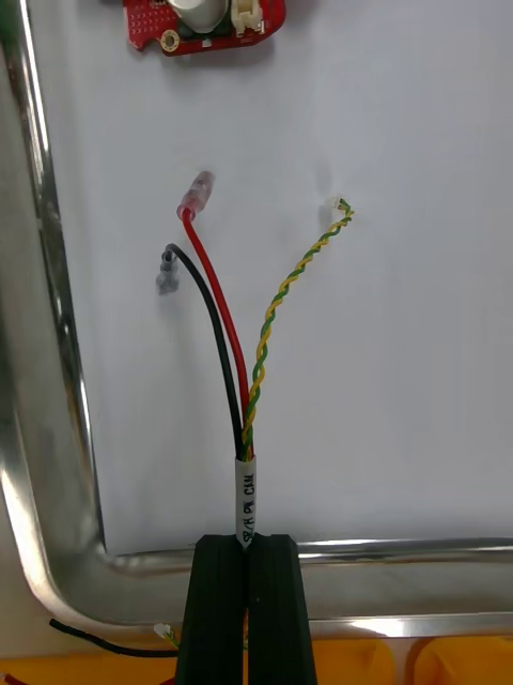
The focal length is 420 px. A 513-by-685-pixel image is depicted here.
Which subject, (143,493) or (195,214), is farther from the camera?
(143,493)

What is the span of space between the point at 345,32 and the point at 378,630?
21.8 cm

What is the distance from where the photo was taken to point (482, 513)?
0.185 meters

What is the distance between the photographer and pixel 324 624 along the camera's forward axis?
0.544ft

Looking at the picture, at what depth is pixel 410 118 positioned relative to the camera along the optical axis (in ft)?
0.468

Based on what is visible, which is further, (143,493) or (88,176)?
(143,493)

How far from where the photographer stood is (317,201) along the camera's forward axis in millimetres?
150

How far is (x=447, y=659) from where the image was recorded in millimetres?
201

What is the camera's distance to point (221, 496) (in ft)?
0.604

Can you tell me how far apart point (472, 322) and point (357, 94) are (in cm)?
9.3

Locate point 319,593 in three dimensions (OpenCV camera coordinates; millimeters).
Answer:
(30, 105, 175)

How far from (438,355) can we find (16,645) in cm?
24.7

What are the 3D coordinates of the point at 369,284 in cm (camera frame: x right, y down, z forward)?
(4.6, -2.2, 15.8)

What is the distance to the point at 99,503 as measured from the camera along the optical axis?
0.185 m

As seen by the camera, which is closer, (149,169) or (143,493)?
(149,169)

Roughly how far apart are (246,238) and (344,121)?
52mm

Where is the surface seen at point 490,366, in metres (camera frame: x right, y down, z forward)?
(0.097, 0.010, 0.167)

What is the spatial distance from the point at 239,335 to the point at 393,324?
60mm

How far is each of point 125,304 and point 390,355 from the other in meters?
0.105

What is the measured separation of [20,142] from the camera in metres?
0.138

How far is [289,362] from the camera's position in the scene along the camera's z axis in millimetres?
167
